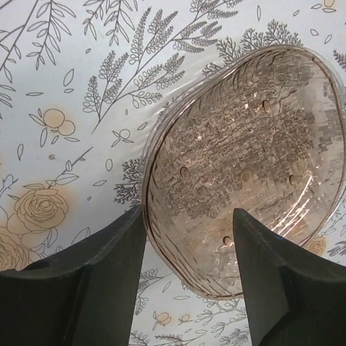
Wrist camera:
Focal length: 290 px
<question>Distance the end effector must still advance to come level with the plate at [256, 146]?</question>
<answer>Along where the gripper points, the separation between its tips and the plate at [256, 146] is 5.7 centimetres.</answer>
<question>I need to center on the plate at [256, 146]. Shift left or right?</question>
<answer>Aligning the TCP with the plate at [256, 146] requires a shift to the right.</answer>
